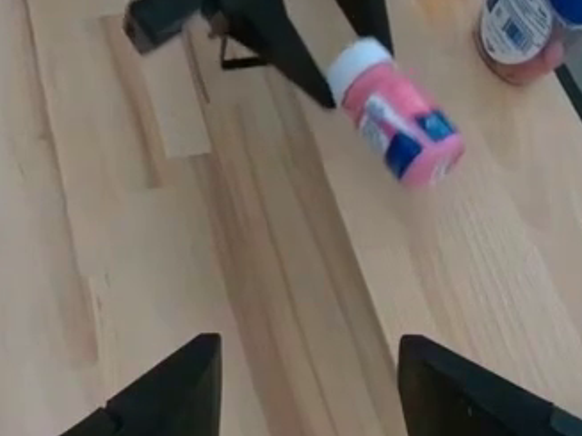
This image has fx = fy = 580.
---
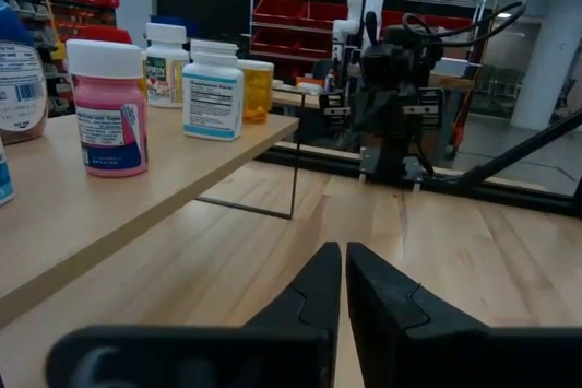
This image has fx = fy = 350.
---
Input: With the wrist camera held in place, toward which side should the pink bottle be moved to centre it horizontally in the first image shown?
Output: left
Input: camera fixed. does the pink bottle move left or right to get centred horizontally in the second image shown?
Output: right
